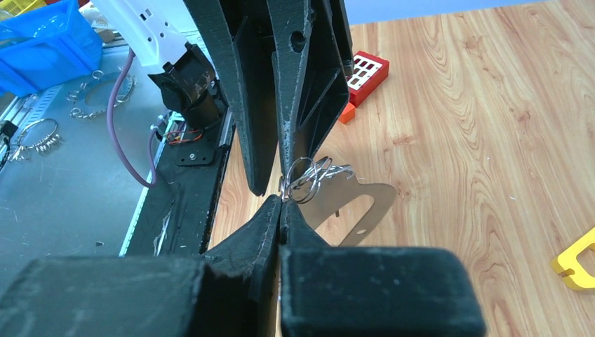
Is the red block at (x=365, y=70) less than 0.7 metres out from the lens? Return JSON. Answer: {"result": true}
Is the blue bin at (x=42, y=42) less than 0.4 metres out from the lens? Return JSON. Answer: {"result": false}
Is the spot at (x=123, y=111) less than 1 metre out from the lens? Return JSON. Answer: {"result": true}
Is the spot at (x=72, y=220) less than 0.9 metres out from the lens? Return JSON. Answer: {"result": true}
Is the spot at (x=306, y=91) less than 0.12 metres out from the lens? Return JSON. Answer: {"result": false}
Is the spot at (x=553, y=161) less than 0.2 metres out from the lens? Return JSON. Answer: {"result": false}
